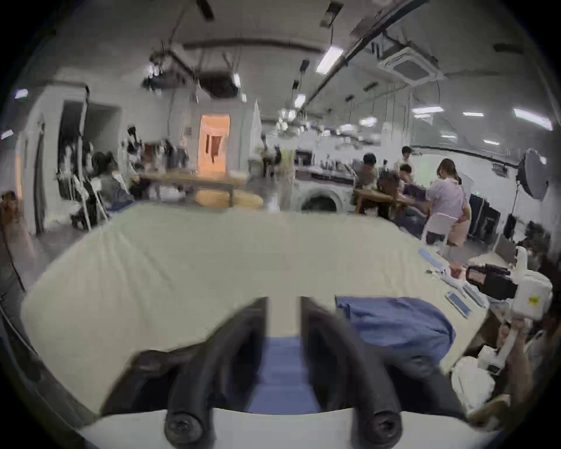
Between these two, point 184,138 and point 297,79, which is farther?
point 297,79

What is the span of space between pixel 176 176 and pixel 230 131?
5.22m

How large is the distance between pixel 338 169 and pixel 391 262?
1.33m

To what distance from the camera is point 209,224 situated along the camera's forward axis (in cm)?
75.0

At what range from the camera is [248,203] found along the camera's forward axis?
66.57 inches

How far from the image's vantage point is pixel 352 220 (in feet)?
3.57

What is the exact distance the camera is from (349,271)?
540 mm

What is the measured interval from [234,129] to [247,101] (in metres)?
1.17

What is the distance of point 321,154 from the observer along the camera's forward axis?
757.5cm

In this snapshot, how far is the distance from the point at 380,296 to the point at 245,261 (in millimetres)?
442

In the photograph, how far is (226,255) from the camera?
21.00 inches

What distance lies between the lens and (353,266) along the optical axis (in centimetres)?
56.8

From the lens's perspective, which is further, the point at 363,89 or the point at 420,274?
the point at 363,89

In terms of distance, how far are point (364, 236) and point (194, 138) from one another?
626.4cm

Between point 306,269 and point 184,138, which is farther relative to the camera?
point 184,138

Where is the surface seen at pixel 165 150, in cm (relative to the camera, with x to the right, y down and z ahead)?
(-189.6, -122.2, 213.3)

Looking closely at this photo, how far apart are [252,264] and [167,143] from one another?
2.88 metres

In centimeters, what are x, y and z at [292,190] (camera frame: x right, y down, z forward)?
(9.9, -29.1, 136.3)

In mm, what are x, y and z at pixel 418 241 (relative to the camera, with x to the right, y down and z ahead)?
(946, 109, 887)

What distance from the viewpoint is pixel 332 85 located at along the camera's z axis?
570.3cm

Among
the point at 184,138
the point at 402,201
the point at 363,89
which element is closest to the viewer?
the point at 402,201

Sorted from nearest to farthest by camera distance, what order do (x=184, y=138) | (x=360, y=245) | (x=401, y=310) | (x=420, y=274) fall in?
(x=401, y=310) < (x=420, y=274) < (x=360, y=245) < (x=184, y=138)

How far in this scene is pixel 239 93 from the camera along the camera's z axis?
464.0 centimetres
